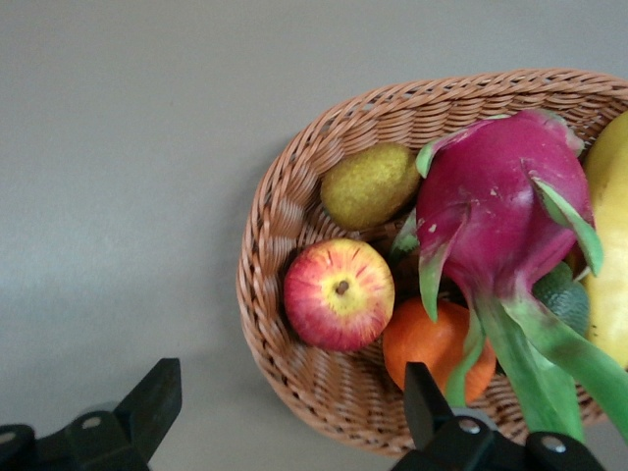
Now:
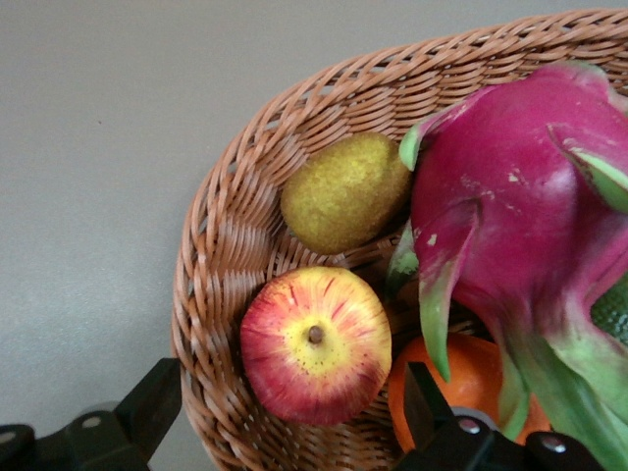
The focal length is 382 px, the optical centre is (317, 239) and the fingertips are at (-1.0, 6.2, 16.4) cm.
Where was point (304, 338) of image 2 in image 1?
[333, 289]
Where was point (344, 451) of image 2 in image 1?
[345, 376]
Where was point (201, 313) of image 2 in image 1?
[262, 264]
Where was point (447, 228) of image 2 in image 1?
[445, 221]
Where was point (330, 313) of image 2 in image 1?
[355, 273]
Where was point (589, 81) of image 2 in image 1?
[554, 127]
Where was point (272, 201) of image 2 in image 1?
[313, 186]
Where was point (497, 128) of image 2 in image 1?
[487, 155]
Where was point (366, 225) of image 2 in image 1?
[384, 212]
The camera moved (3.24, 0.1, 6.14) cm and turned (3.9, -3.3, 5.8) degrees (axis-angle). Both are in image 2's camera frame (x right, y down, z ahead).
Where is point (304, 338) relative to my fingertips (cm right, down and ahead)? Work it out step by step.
Match in image 1: (333, 289)
Lens distortion: small
Without the rotation = (333, 289) rotated by (-3.9, 3.3, -5.8) degrees = (362, 313)
Disparity in x = 362 - 304 = 58 px
Pixels from centre = 362 - 317 = 45 px
Depth = (focal length × move right - pixels from centre × move ahead) / disparity = (382 × 3.24 - 45 × 6.14) / 58 = (1237.68 - 276.3) / 58 = 961.38 / 58 = 16.6 cm
Right of the camera = (x - centre x) × depth / focal length = (304 - 317) × 16.6 / 382 = -0.6 cm
Down from the camera = (y - centre y) × depth / focal length = (338 - 239) × 16.6 / 382 = 4.3 cm
From the fingertips = (right, down, depth) - fingertips = (-0.6, 4.3, 16.6) - (-1.0, 6.2, 16.4) = (0.4, -1.9, 0.2) cm
Between the fingers? no
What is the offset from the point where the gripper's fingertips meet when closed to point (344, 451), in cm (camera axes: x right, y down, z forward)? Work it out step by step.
Match in image 1: (345, 376)
Lens distortion: small
Without the rotation = (345, 376) rotated by (-3.9, 3.3, -5.8) degrees = (384, 402)
Disparity in y = 402 - 451 = -49 px
Pixels from centre = 402 - 239 = 163 px
Depth = (focal length × move down - pixels from centre × move ahead) / disparity = (382 × 0.1 - 163 × 6.14) / (-49) = (38.2 - 1000.82) / (-49) = -962.62 / (-49) = 19.6 cm
Right of the camera = (x - centre x) × depth / focal length = (344 - 317) × 19.6 / 382 = 1.4 cm
Down from the camera = (y - centre y) × depth / focal length = (451 - 239) × 19.6 / 382 = 10.9 cm
From the fingertips = (right, down, depth) - fingertips = (1.4, 10.9, 19.6) - (-1.0, 6.2, 16.4) = (2.4, 4.7, 3.2) cm
Between the fingers? no
